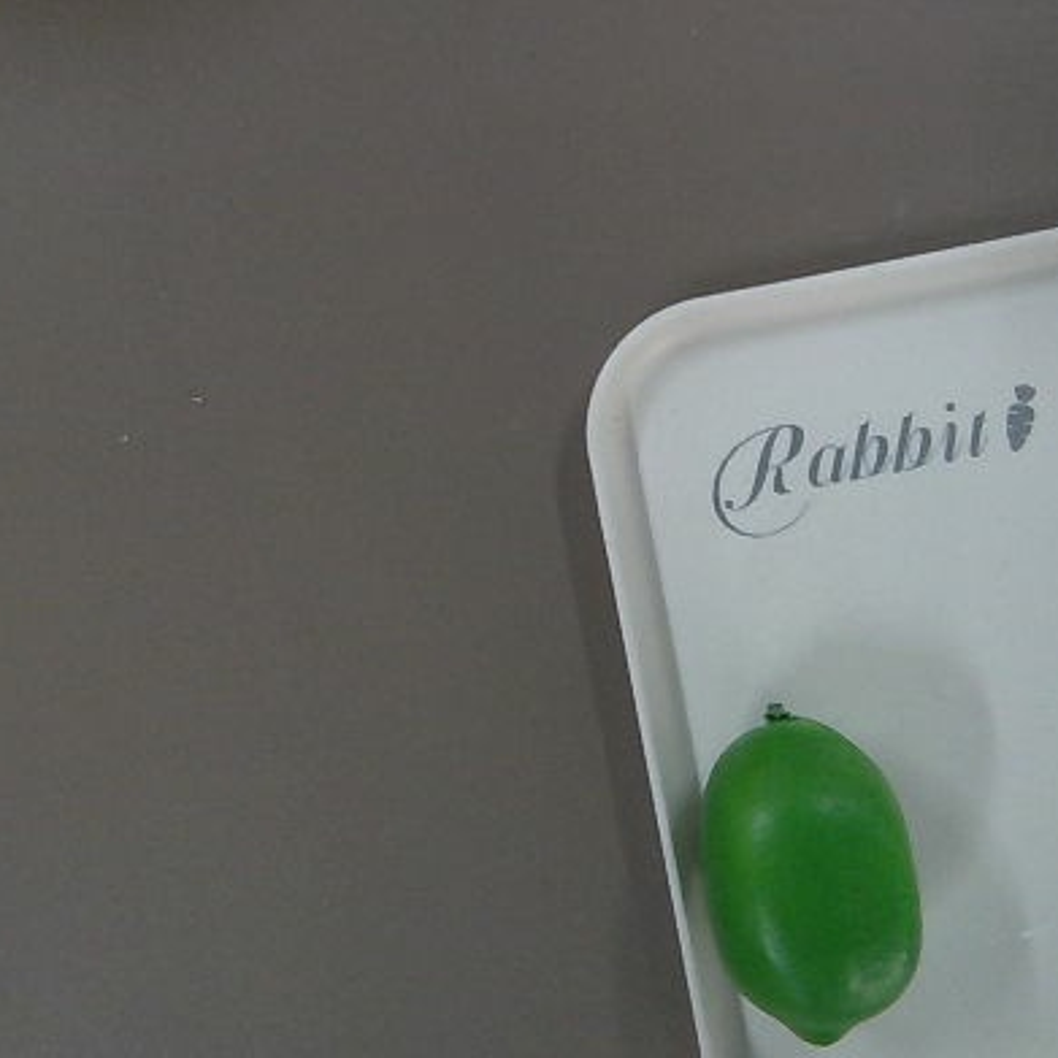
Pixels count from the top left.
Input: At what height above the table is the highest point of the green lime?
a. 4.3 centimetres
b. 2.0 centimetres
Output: a
